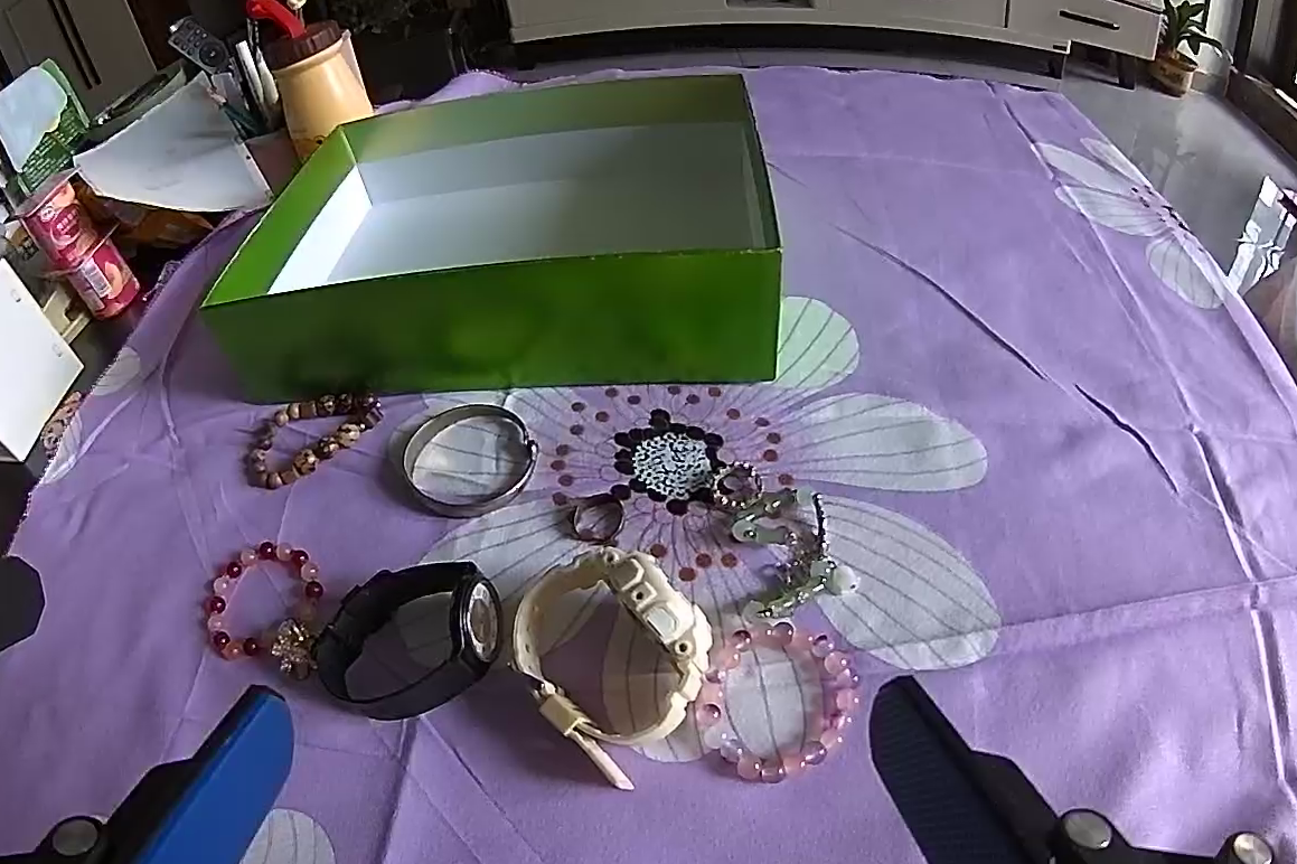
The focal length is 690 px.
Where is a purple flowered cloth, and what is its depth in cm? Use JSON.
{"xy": [1096, 517], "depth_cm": 23.7}
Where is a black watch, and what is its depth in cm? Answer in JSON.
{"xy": [368, 609], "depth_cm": 25.5}
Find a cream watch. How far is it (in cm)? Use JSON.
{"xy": [636, 578], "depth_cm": 21.4}
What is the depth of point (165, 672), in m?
0.26
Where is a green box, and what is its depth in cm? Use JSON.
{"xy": [548, 235], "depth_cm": 40.1}
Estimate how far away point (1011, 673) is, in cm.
20.9
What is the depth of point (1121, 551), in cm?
22.5
